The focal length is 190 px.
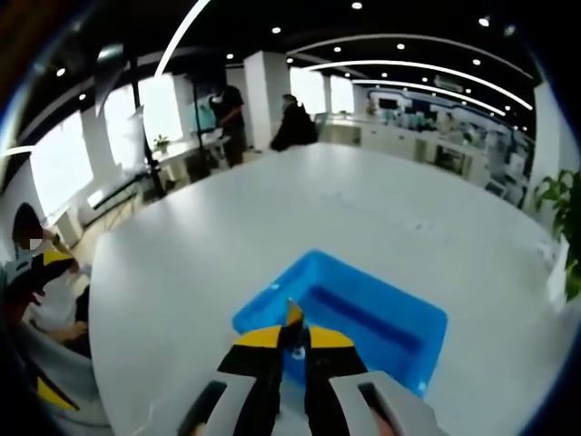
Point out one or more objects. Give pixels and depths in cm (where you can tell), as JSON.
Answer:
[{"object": "tweezers", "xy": [292, 313]}, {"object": "container", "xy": [363, 317], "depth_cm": 19.3}]

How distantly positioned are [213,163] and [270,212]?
1.918m

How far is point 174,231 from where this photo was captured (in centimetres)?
37.5

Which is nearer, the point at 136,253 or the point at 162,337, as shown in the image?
the point at 162,337

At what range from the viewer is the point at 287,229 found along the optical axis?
35.1 cm

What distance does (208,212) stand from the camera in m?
0.431

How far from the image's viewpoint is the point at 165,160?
4.736 ft

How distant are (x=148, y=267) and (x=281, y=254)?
10.10 inches

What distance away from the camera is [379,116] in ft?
11.992

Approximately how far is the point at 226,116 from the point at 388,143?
6.310 ft

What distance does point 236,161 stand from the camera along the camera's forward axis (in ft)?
7.318

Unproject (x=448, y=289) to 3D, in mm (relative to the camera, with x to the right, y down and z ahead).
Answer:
(227, 86, 206)

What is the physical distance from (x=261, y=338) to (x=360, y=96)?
6209mm

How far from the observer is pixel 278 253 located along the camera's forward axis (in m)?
0.300

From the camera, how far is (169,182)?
1.599 metres

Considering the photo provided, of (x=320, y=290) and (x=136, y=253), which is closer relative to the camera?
(x=320, y=290)

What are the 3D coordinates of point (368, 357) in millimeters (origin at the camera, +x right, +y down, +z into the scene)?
(77, 130, 156)

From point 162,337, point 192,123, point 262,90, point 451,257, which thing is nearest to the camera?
point 162,337
